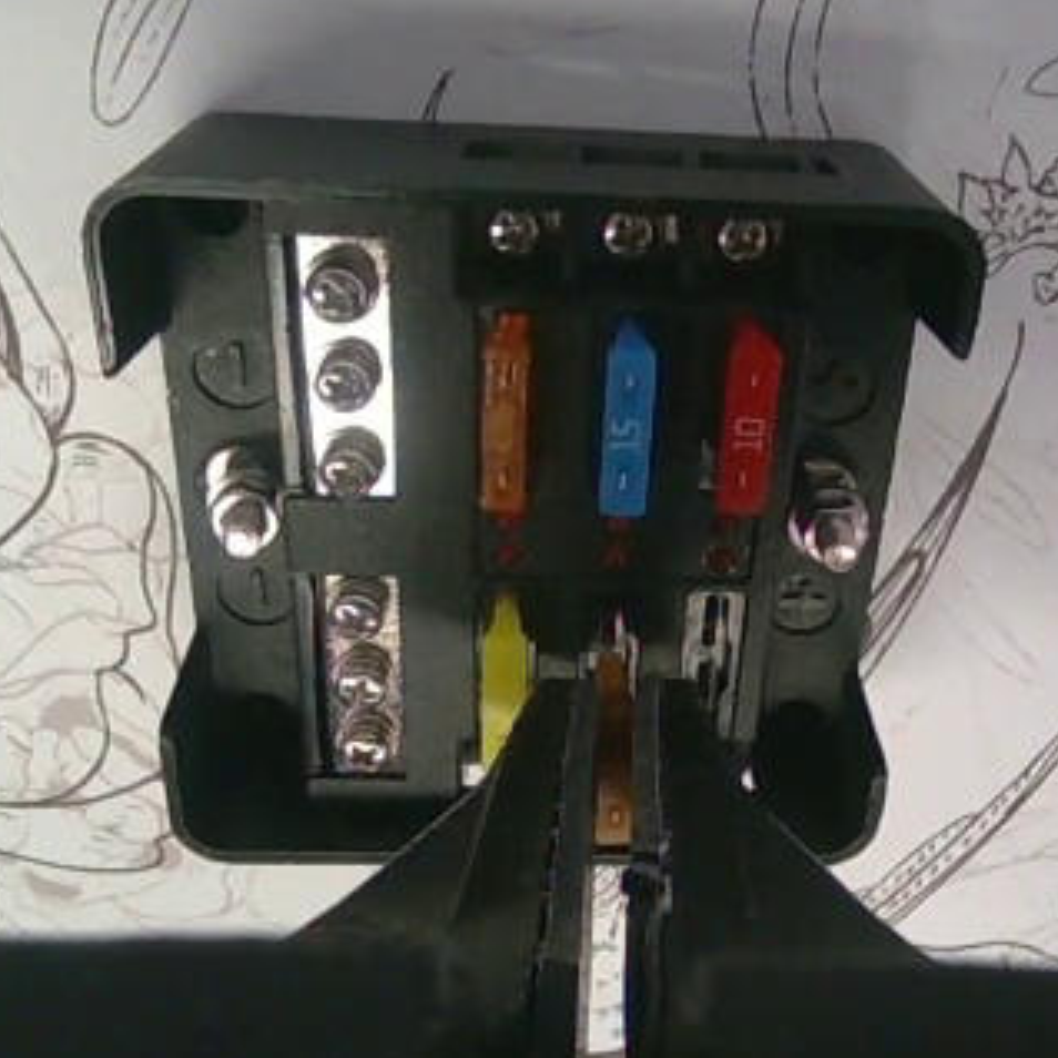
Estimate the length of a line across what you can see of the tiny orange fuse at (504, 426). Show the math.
Actual size ≈ 2.3 cm
Opposite edges: (502, 517), (507, 314)
Size in pixels = √((507 - 502)² + (517 - 314)²) = 203 px
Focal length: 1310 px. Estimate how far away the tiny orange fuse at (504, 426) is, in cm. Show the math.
Distance from the camera = focal length × actual size / size in pixels = 1310 × 2.3 / 203 = 14.8 cm
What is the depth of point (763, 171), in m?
0.144
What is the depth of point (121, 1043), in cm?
3.3
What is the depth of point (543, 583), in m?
0.154
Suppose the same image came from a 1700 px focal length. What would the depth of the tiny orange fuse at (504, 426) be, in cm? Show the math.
Distance from the camera = focal length × actual size / size in pixels = 1700 × 2.3 / 203 = 19.3 cm
